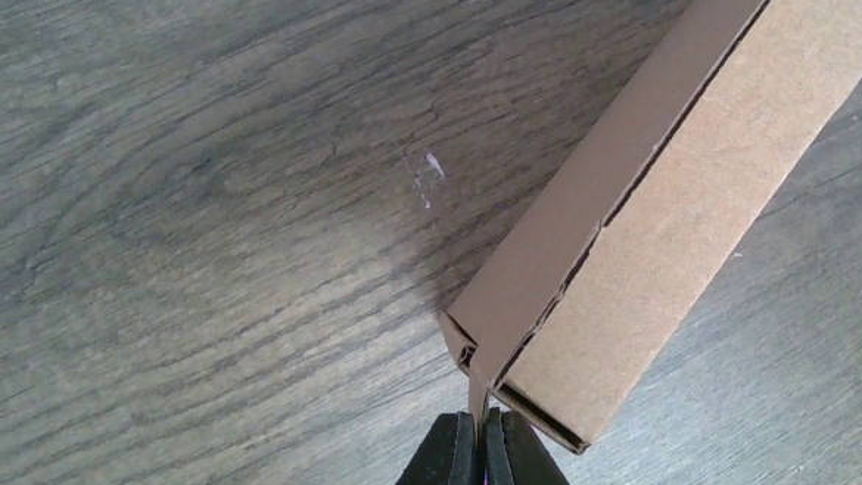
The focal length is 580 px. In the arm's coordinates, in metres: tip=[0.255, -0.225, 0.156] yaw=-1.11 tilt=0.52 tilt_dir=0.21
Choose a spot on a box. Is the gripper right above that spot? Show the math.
Box: at (578, 298)
Where the gripper would land: (431, 343)
Error right in the picture ≈ 0.021 m
Error up in the picture ≈ 0.024 m
Picture right, in the arm's axes = (cos(yaw), sin(yaw)) = (cos(-1.11), sin(-1.11)) = (0.445, -0.896)
Picture up, in the arm's axes = (-sin(yaw), cos(yaw)) = (0.896, 0.445)
Move = error right * picture right + error up * picture up = 0.021 * (0.445, -0.896) + 0.024 * (0.896, 0.445) = (0.031, -0.008) m
New position = tip + move = (0.255, -0.225) + (0.031, -0.008) = (0.286, -0.233) m
Length of the move = sqrt(0.031^2 + (-0.008)^2) = 0.032 m
Lined up (within 0.02 m)? 0.032 >= 0.02, so no
